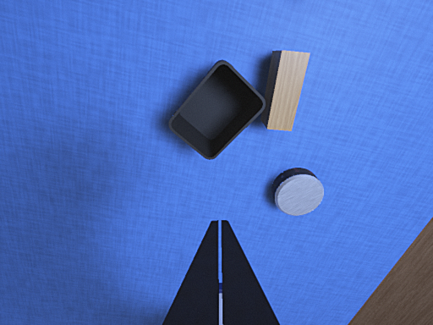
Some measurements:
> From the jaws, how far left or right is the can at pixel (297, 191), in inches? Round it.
For the can at pixel (297, 191): 5 in right.
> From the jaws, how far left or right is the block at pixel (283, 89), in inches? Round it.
For the block at pixel (283, 89): 3 in right.
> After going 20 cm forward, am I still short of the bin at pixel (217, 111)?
yes
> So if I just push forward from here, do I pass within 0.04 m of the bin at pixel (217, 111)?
yes
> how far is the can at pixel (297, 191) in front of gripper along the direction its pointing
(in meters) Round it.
About 0.25 m.
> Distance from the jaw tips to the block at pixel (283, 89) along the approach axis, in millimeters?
234 mm more.
